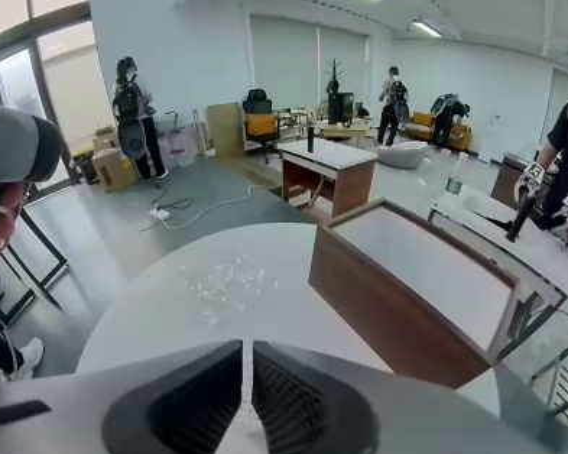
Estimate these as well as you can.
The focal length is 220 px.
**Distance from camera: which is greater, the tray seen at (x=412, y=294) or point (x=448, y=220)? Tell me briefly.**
Point (x=448, y=220) lies farther out.

